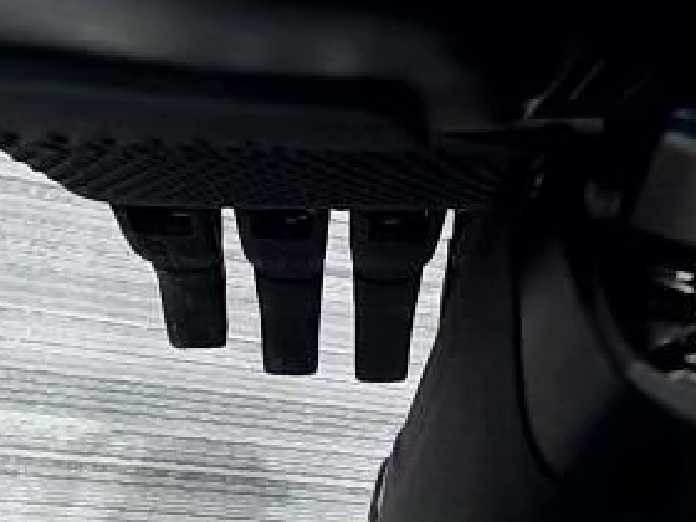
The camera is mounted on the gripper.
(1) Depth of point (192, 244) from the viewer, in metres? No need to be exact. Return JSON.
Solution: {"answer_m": 0.14}
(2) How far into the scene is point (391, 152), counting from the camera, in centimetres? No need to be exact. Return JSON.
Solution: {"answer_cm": 7}
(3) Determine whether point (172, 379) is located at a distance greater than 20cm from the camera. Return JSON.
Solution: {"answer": true}
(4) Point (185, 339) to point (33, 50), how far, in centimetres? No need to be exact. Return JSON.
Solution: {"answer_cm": 14}
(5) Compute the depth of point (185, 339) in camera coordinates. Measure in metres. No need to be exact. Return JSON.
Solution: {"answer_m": 0.18}
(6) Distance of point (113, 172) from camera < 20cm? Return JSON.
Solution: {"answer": true}
